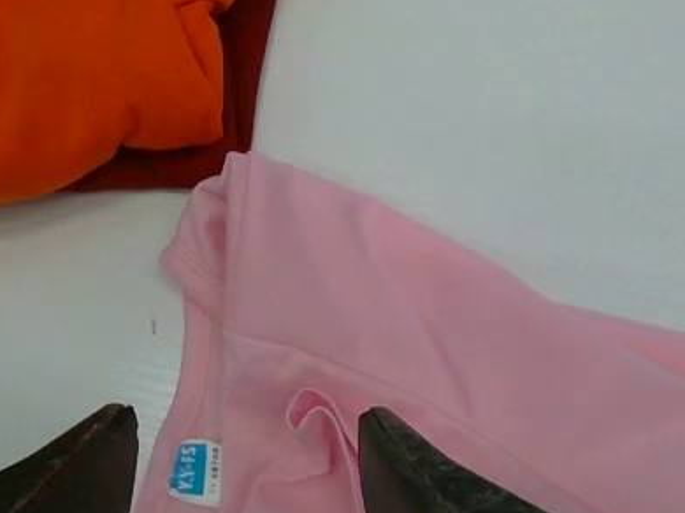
Is the main pink cloth located at x=664, y=440 on the left or right of the gripper as seen in the photo?
Answer: Looks like right.
How much approach distance remains between the fingertips and the main pink cloth located at x=664, y=440?
Answer: 43 mm in the pointing direction.
How far is the fingertip position from the small blue-and-white label located at x=197, y=475?
Answer: The fingertips are 129 mm from the small blue-and-white label located at x=197, y=475.
